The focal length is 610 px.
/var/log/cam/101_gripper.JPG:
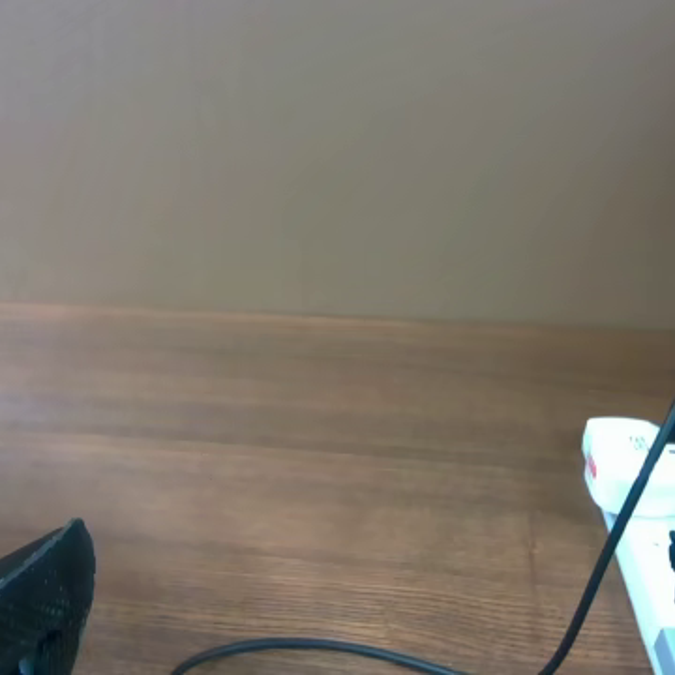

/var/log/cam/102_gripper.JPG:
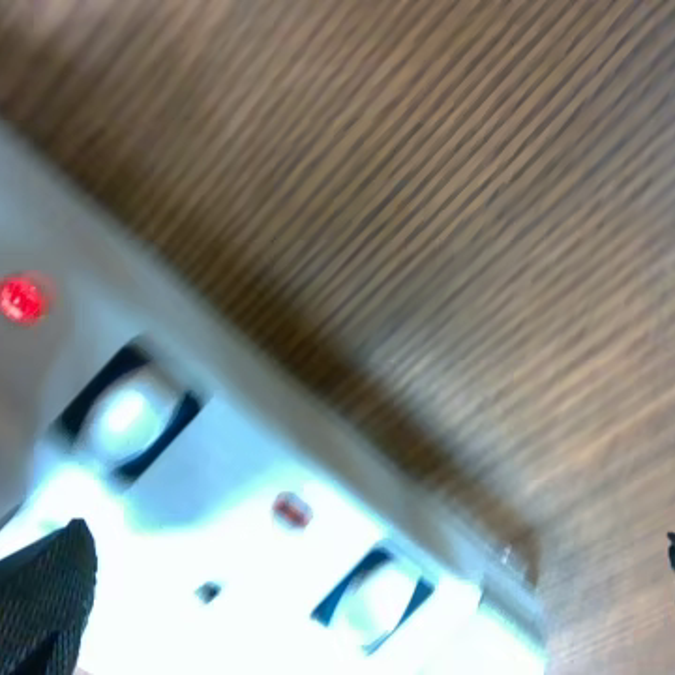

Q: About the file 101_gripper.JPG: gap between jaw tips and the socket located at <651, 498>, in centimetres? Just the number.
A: 29
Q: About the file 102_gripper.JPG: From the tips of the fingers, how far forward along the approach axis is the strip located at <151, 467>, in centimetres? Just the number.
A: 1
